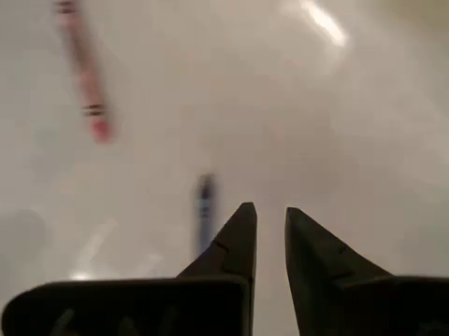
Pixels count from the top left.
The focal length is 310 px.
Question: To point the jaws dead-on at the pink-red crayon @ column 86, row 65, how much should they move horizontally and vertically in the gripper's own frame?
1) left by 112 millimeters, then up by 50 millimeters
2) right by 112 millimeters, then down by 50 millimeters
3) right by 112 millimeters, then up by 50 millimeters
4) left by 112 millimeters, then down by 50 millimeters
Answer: 1)

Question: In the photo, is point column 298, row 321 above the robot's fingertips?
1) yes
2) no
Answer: 2)

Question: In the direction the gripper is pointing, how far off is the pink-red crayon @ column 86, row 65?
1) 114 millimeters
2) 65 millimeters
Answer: 1)

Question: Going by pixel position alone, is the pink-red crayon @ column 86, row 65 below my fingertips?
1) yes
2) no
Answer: 2)

